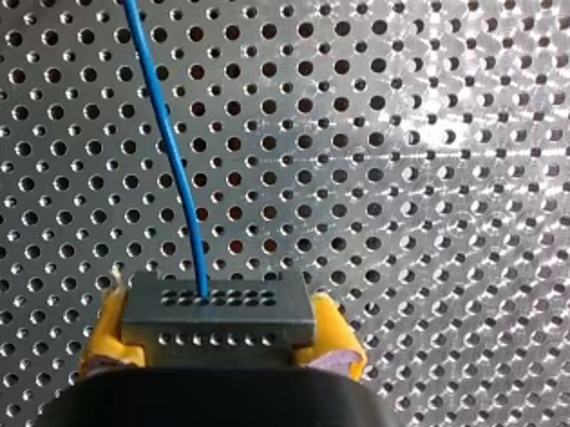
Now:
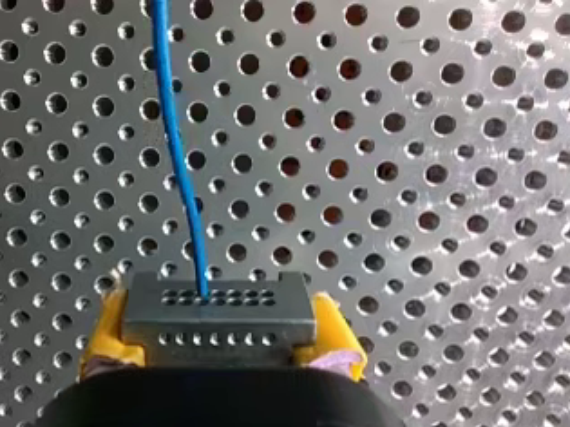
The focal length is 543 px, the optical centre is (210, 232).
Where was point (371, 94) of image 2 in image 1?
[219, 194]
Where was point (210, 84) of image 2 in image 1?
[105, 196]
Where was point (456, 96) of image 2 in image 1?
[275, 192]
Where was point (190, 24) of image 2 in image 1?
[87, 157]
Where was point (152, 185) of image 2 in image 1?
[71, 270]
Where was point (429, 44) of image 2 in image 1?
[252, 159]
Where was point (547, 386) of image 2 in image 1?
[376, 391]
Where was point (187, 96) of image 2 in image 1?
[89, 206]
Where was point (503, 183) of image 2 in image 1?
[317, 248]
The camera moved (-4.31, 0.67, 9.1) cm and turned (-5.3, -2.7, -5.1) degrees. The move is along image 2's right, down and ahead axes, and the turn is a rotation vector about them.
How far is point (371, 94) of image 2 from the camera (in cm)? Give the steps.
In image 1: (219, 194)
Lens distortion: small
Corrected for the turn = (219, 194) rotated by (5.3, 2.7, 5.1) degrees = (250, 145)
Parallax in x = 250 − 371 = -121 px
Pixels from centre = 250 − 210 = 40 px
Depth = (focal length × move right − pixels from centre × move ahead) / parallax = (543 × (-4.31) − 40 × 9.1) / (-121) = (-2340.33 − 364) / (-121) = -2704.33 / (-121) = 22.3 cm
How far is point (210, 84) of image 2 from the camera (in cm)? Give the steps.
In image 1: (105, 196)
Lens distortion: small
Corrected for the turn = (105, 196) rotated by (5.3, 2.7, 5.1) degrees = (136, 137)
Parallax in x = 136 − 210 = -74 px
Pixels from centre = 136 − 210 = -74 px
Depth = (focal length × move right − pixels from centre × move ahead) / parallax = (543 × (-4.31) − (-74) × 9.1) / (-74) = (-2340.33 − (-673.4)) / (-74) = -1666.93 / (-74) = 22.5 cm
